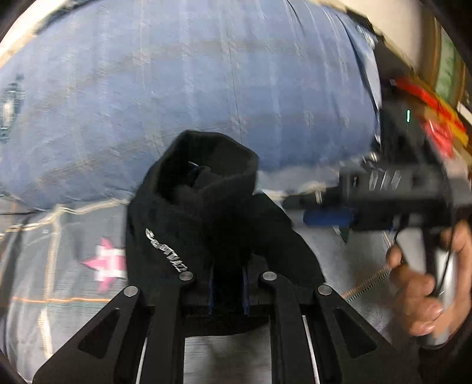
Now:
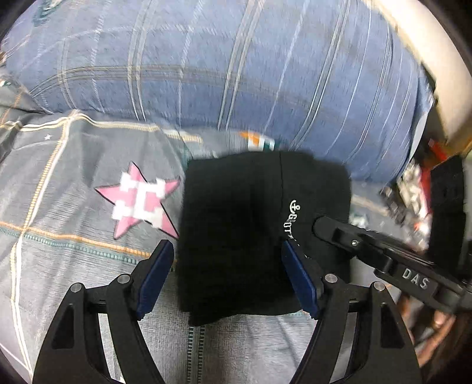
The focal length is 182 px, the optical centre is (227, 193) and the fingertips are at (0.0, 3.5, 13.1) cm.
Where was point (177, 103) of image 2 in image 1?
[126, 175]
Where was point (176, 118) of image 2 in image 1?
[131, 186]
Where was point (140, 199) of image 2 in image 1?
[112, 262]
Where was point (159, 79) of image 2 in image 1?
[104, 163]
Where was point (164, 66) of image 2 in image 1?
[101, 152]
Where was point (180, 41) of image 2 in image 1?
[103, 128]
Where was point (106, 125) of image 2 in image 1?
[84, 211]
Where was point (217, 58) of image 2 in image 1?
[134, 127]
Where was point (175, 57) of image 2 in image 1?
[106, 141]
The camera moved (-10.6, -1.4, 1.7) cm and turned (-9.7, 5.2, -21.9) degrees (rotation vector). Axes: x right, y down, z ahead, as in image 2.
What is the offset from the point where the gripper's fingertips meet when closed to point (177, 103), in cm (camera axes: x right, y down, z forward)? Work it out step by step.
Same point in image 1: (126, 175)
Lens distortion: too large to triangulate
Depth ~ 26.4 cm
Right of the camera ~ -8.2 cm
Down from the camera ~ -14.6 cm
Offset = (right, down, depth) - fingertips = (-8.2, -14.6, 26.4) - (0.0, 3.5, 13.1) = (-8.2, -18.1, 13.3) cm
Would closing now pinch that exact spot? no
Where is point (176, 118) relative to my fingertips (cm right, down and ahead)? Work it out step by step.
Same point in image 1: (131, 186)
Lens distortion: too large to triangulate
Depth ~ 28.8 cm
Right of the camera ~ -8.8 cm
Down from the camera ~ -13.0 cm
Offset = (right, down, depth) - fingertips = (-8.8, -13.0, 28.8) - (0.0, 3.5, 13.1) = (-8.8, -16.5, 15.7) cm
Would closing now pinch that exact spot? no
